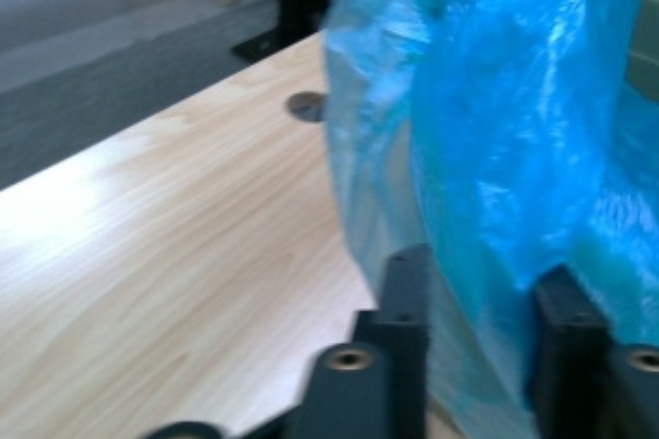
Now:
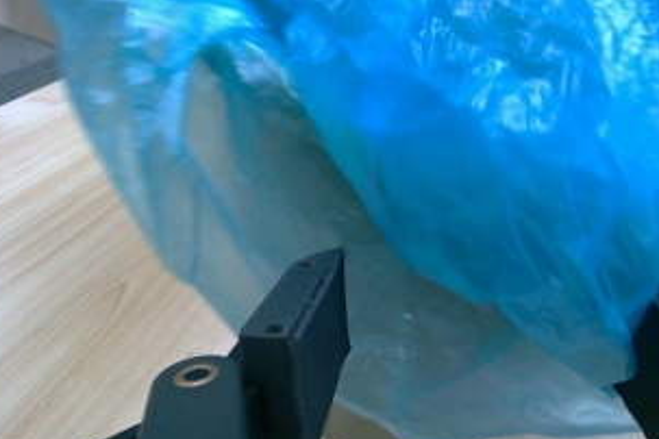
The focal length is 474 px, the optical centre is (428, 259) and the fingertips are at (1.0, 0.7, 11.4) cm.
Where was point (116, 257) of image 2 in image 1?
[287, 229]
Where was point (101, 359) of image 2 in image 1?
[273, 312]
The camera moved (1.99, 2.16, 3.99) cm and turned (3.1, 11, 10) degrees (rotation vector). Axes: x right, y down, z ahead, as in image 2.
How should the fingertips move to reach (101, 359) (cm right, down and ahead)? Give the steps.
Match in image 1: (273, 312)
Lens distortion: small
Corrected for the turn = (273, 312) rotated by (-3.1, -11, -10) degrees = (178, 381)
Parallax in x = 178 - 101 = 77 px
Pixels from centre = 178 - 428 = -250 px
Depth = (focal length * move right - pixels from centre * move ahead) / parallax = (474 * 1.99 - (-250) * 3.99) / 77 = (943.26 - (-997.5)) / 77 = 1940.76 / 77 = 25.2 cm
Right of the camera ≈ -17.6 cm
Down from the camera ≈ 5.4 cm
From the fingertips = (right, down, depth) - fingertips = (-17.6, 5.4, 25.2) - (1.0, 0.7, 11.4) = (-18.6, 4.7, 13.8) cm
Is that point where the fingertips would close? no
